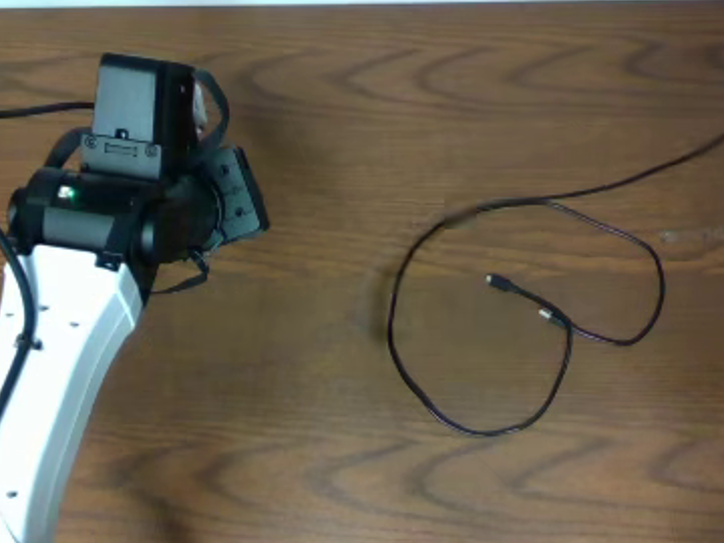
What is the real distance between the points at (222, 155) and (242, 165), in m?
0.02
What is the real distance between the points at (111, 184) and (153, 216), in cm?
3.0
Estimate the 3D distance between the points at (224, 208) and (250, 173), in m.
0.04
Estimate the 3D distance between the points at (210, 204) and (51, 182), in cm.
15.3
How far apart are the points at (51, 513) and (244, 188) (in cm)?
29.8
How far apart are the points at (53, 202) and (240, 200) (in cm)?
18.8
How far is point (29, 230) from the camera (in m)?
0.50
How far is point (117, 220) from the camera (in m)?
0.50
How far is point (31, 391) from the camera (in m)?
0.45
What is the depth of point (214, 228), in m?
0.67
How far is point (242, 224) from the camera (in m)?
0.68
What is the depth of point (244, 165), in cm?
67.4
